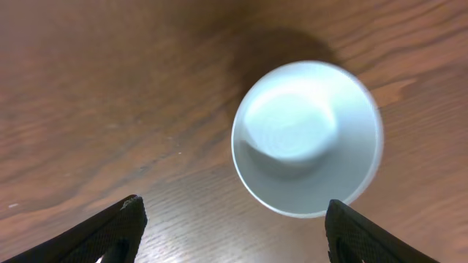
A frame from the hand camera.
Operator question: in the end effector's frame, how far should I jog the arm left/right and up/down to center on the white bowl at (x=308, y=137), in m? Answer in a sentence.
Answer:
The alignment correction needed for the white bowl at (x=308, y=137) in gripper coordinates is 0.073 m right and 0.031 m down.
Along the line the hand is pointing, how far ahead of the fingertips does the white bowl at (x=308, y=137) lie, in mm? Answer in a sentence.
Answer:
Along where the gripper points, the separation between its tips and the white bowl at (x=308, y=137) is 136 mm.
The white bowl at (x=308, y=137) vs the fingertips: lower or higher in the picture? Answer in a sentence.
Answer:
The white bowl at (x=308, y=137) is higher in the picture.
